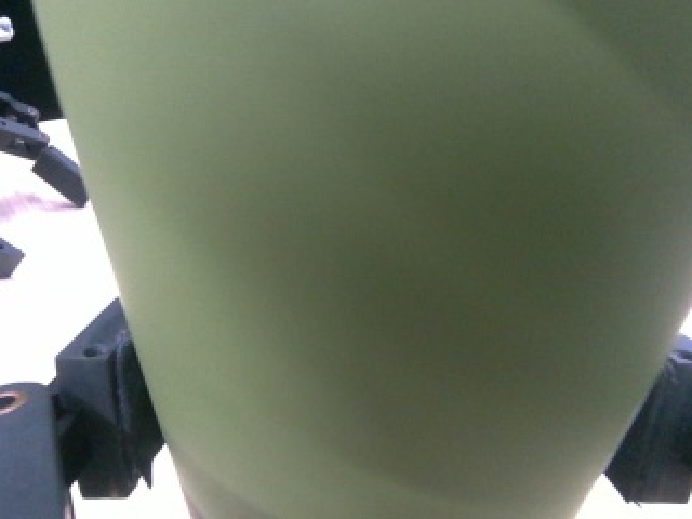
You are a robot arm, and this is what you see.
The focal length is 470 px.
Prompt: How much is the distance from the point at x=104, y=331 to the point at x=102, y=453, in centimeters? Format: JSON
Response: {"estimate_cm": 1.8}

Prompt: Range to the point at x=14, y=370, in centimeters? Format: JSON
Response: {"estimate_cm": 19.9}

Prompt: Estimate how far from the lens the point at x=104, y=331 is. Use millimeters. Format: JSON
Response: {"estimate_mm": 70}

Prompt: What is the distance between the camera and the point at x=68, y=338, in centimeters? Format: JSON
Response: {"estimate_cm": 21.8}

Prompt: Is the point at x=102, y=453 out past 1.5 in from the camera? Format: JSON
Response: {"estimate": true}

